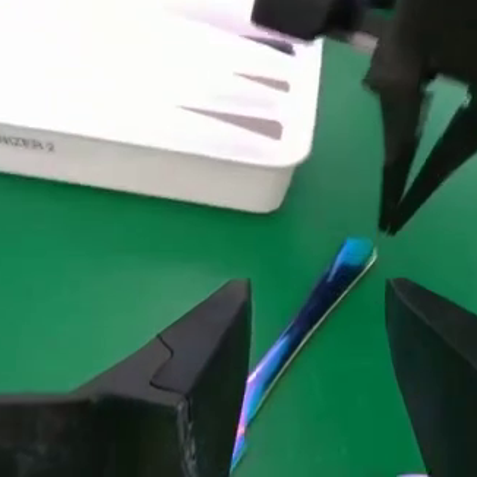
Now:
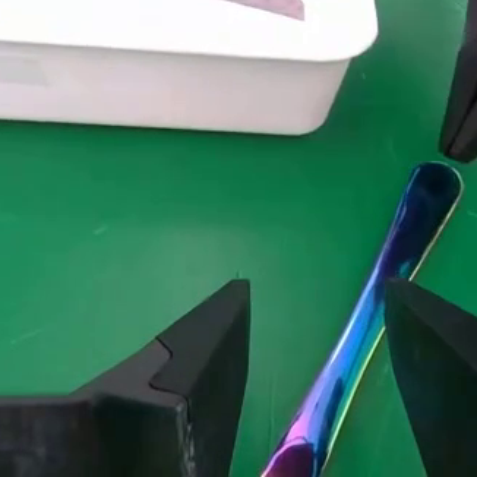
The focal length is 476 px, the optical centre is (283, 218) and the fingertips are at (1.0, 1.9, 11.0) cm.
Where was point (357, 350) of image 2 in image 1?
[280, 362]
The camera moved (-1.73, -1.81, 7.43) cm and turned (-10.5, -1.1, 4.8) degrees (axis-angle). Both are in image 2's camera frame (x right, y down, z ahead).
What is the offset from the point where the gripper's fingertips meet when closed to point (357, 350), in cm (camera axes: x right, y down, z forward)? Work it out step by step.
Match in image 1: (280, 362)
Lens distortion: small
Without the rotation = (280, 362) rotated by (10.5, 1.1, -4.8) degrees = (297, 270)
Disparity in y = 270 - 350 = -80 px
Pixels from centre = 270 - 218 = 52 px
Depth = (focal length * move down - pixels from centre * move ahead) / disparity = (476 * (-1.81) - 52 * 7.43) / (-80) = (-861.56 - 386.36) / (-80) = -1247.92 / (-80) = 15.6 cm
Right of the camera = (x - centre x) * depth / focal length = (357 - 283) * 15.6 / 476 = 2.4 cm
Down from the camera = (y - centre y) * depth / focal length = (350 - 218) * 15.6 / 476 = 4.3 cm
Offset = (right, down, depth) - fingertips = (2.4, 4.3, 15.6) - (1.0, 1.9, 11.0) = (1.4, 2.4, 4.6) cm
Between the fingers? no
